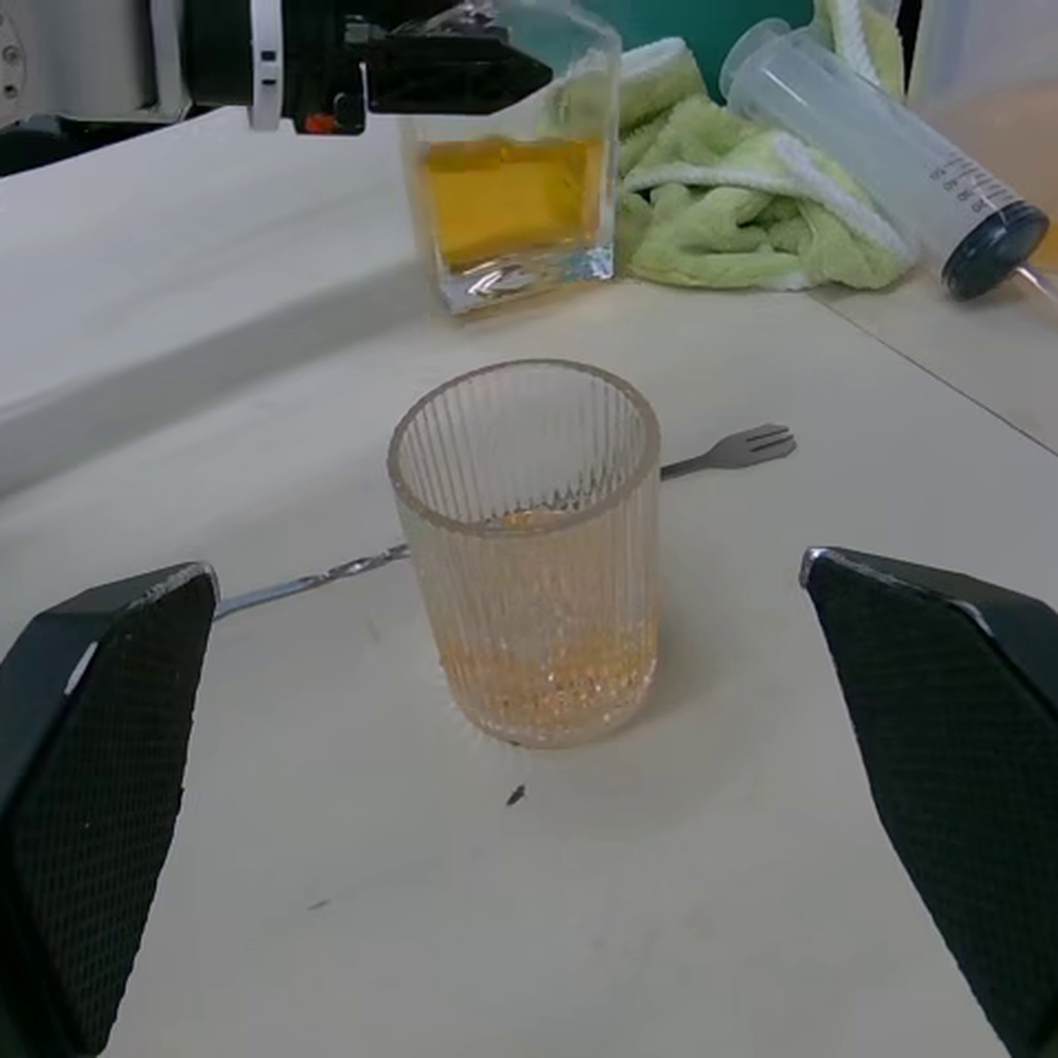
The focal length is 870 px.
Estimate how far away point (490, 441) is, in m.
0.250
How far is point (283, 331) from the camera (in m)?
0.451
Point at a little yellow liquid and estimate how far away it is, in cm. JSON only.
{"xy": [505, 197], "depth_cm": 39.0}
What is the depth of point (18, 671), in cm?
6.9
